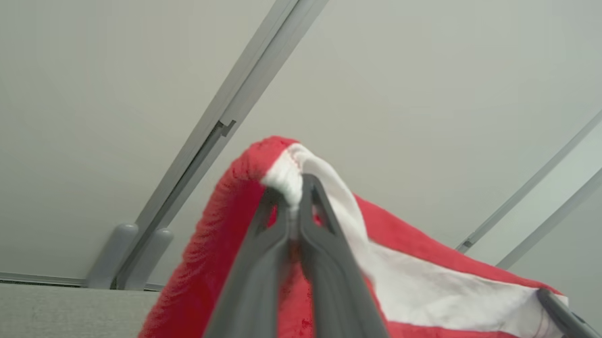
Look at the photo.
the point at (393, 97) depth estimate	66 cm
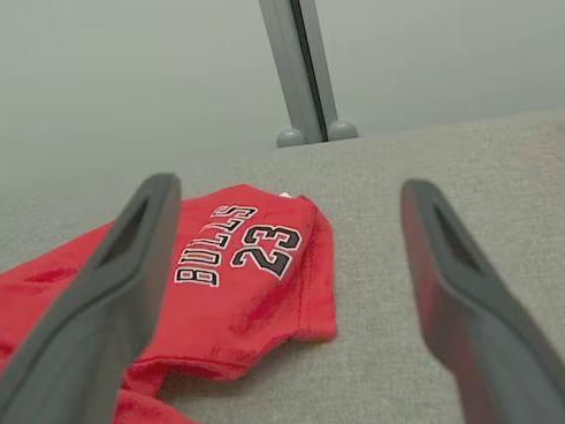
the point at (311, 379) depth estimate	25 cm
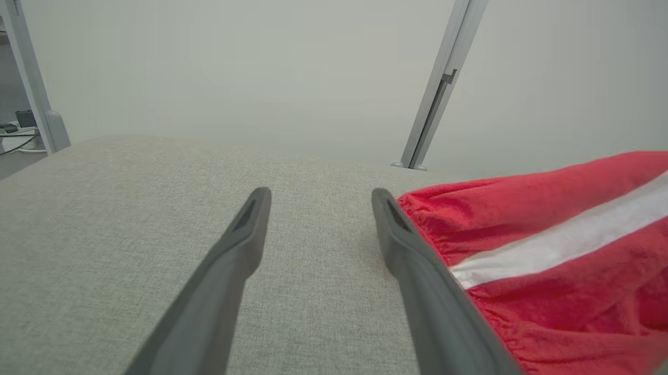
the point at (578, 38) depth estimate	58 cm
